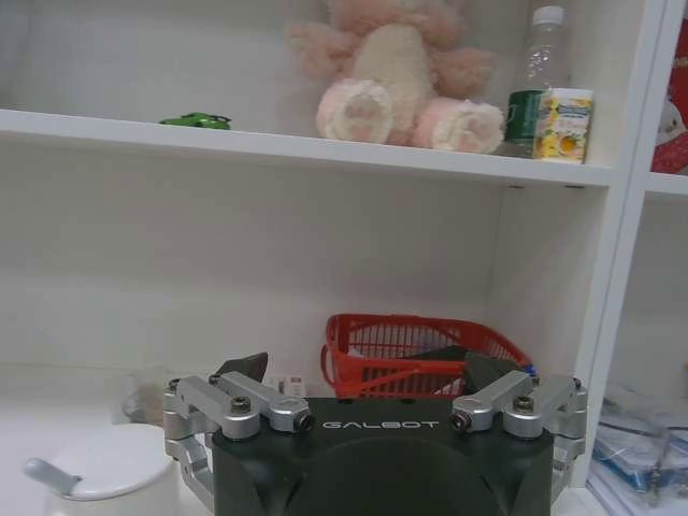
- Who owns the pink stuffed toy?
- Can't tell from the photo.
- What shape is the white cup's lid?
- The lid is round.
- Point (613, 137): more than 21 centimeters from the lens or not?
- yep
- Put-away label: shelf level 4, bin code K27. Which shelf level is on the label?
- Shelf level 4.
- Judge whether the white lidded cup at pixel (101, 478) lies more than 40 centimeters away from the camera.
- nope
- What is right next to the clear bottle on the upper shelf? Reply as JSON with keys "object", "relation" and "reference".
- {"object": "small yellow and white container", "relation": "next to", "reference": "clear bottle"}
